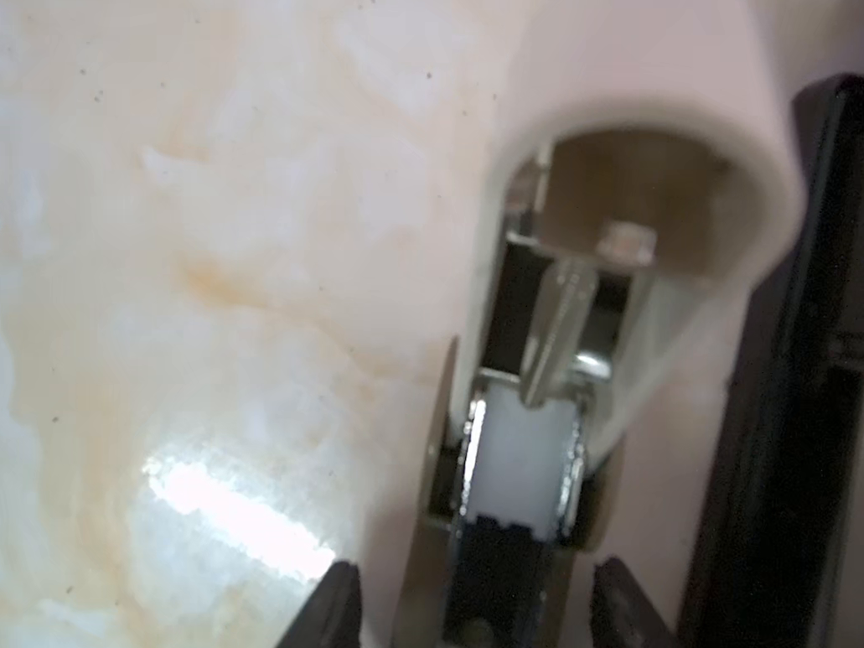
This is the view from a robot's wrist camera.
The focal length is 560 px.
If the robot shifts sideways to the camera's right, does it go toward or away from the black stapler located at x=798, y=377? toward
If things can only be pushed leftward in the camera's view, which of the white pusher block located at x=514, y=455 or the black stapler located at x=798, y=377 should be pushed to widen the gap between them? the white pusher block
